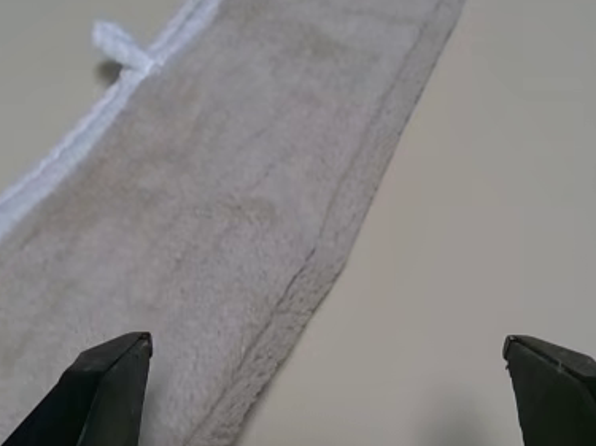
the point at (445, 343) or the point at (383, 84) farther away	the point at (383, 84)
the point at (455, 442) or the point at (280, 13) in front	the point at (455, 442)
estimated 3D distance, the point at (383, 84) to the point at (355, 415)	126 mm
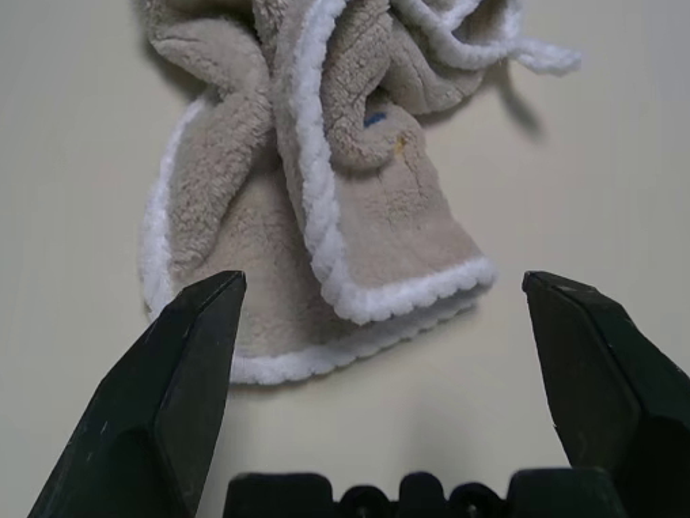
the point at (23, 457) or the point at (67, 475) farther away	the point at (23, 457)
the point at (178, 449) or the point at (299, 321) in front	the point at (178, 449)
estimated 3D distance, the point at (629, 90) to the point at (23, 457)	354 mm
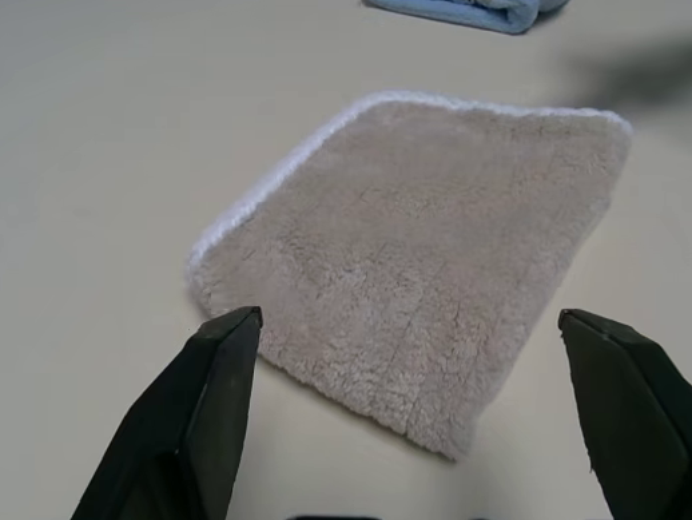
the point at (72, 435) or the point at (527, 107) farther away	the point at (527, 107)
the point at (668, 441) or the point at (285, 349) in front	the point at (668, 441)
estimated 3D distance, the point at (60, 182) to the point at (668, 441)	315 mm
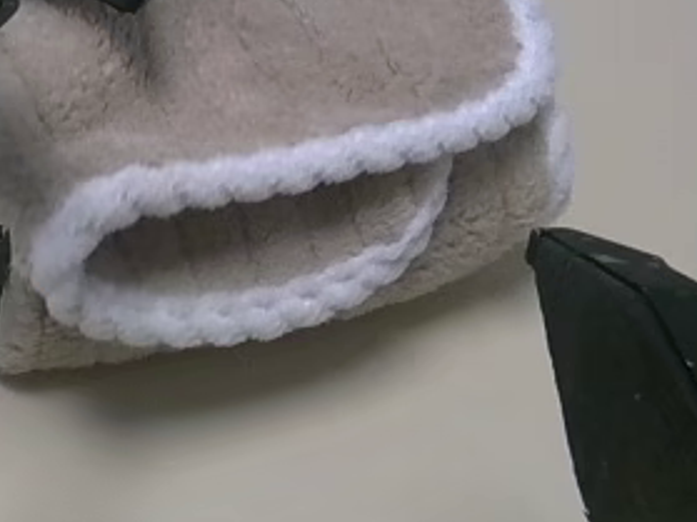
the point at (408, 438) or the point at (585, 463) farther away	the point at (408, 438)
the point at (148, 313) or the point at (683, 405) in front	the point at (683, 405)
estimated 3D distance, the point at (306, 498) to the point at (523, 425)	55 mm
